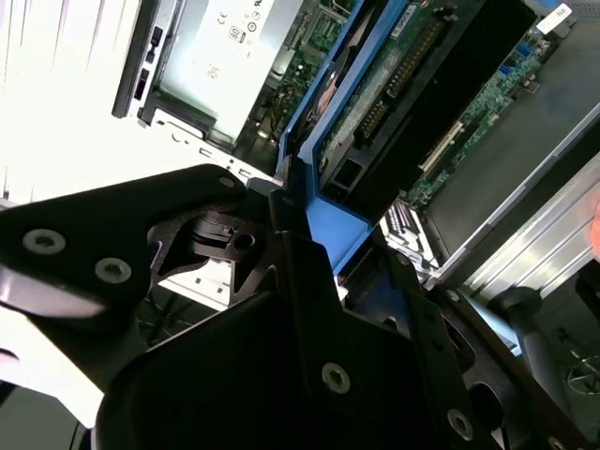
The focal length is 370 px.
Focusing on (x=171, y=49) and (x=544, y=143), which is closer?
(x=171, y=49)

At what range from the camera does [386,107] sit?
0.398 feet

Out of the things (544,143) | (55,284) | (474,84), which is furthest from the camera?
(544,143)

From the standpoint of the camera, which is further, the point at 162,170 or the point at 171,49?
the point at 162,170

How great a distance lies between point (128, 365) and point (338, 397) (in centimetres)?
3.5

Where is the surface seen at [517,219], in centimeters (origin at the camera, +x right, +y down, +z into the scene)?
(19.6, -0.3, 33.0)

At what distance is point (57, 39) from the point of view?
0.441 metres

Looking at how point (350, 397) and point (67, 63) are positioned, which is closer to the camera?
point (350, 397)

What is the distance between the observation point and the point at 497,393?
0.096 meters

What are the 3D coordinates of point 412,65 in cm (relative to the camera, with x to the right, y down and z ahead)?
(3.6, -4.9, 11.5)

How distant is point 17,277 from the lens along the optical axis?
2.38 inches

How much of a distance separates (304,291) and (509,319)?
0.615 m

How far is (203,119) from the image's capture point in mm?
312

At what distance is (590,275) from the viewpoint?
35.67 inches

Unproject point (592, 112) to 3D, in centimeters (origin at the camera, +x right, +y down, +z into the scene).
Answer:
(22.7, -8.6, 28.4)

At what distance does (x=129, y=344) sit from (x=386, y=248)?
90mm

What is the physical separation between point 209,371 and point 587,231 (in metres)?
0.625

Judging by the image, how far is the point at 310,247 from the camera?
9.6 centimetres

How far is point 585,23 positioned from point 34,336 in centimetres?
51.5

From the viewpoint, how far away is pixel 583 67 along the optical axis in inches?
13.85

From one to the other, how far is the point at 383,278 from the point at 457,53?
0.071m

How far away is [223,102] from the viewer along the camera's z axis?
30.9 cm

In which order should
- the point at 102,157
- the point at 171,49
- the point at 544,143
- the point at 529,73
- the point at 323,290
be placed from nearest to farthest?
the point at 323,290, the point at 171,49, the point at 544,143, the point at 529,73, the point at 102,157
